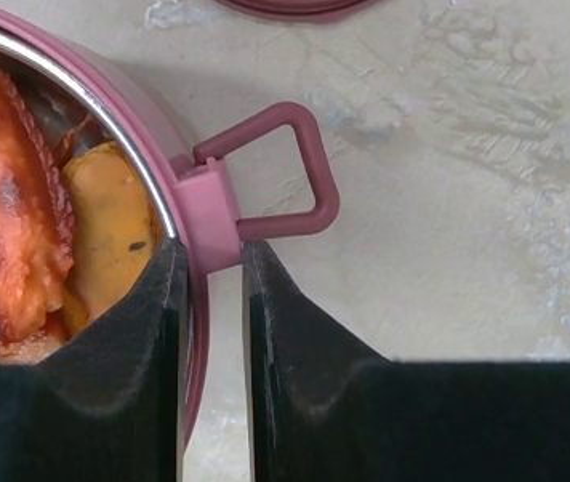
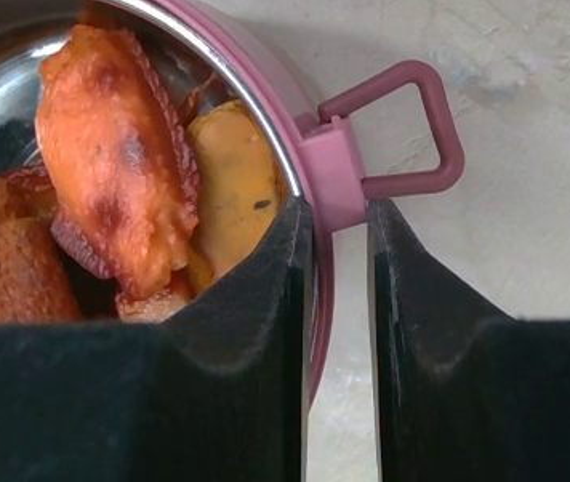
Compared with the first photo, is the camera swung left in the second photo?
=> Yes
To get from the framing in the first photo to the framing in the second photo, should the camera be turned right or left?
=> Left
